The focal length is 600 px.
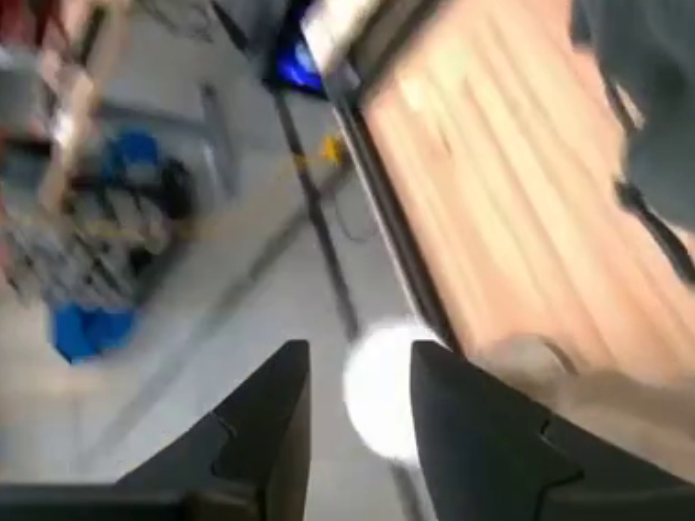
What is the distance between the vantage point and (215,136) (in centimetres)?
304.8

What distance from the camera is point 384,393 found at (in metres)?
0.409

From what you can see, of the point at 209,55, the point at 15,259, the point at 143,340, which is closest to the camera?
the point at 15,259

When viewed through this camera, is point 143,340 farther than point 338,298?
Yes

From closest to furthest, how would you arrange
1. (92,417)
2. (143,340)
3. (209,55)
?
(209,55) < (143,340) < (92,417)

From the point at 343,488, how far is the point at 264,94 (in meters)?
1.732

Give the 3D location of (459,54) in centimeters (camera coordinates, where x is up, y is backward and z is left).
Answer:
(21.2, -62.0, -11.4)

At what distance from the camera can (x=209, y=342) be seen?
9.658 ft

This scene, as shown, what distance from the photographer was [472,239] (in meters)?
0.590

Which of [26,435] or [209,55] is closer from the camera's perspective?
[209,55]

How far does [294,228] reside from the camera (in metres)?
2.422

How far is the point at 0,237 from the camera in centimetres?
265.9

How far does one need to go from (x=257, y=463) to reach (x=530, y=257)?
0.502m

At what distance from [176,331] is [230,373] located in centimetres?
65.9

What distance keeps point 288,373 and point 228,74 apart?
3182 millimetres

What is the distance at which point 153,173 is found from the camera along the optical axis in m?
3.189

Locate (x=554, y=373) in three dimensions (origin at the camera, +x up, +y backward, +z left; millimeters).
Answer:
(-90, -484, -165)

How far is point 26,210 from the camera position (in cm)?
245.3

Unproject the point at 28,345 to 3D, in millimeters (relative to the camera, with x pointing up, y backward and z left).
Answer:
(-715, -4796, 2679)

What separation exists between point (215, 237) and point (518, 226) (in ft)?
8.463

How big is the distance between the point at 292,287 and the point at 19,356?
363.4cm

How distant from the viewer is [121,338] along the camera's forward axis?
3.873 metres

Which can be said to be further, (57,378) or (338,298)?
(57,378)
